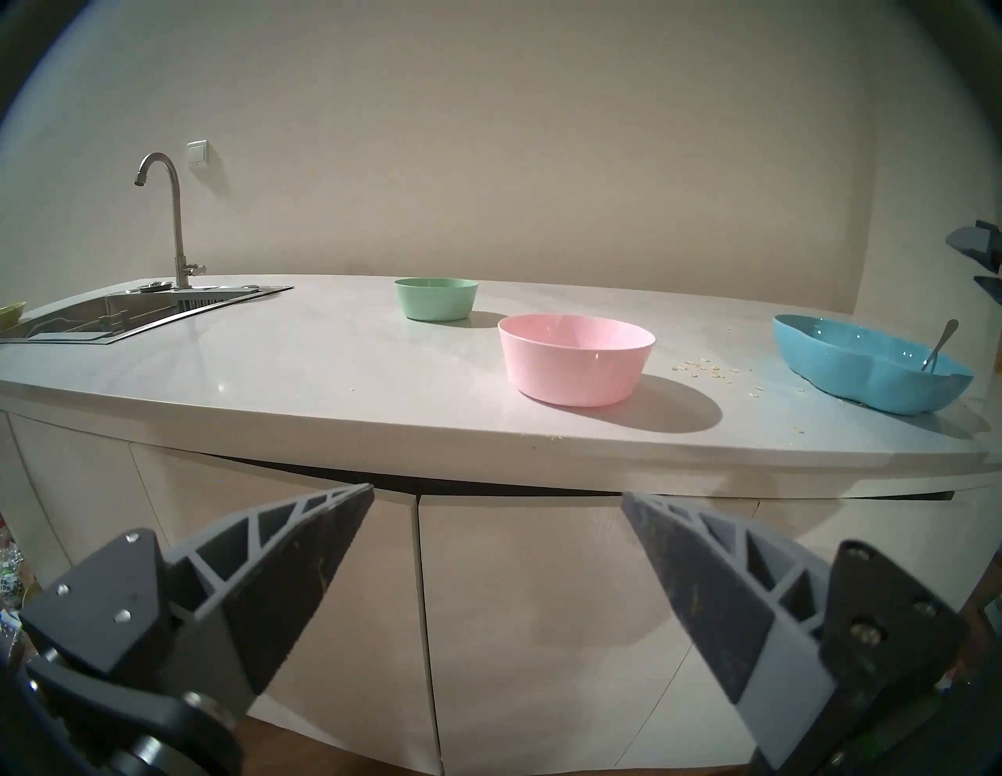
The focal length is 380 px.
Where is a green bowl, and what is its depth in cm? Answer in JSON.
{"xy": [426, 297], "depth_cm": 48.4}
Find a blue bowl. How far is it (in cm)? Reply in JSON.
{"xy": [871, 367], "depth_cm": 26.5}
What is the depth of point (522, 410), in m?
0.271
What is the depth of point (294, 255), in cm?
111.1
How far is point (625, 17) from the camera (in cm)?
83.1
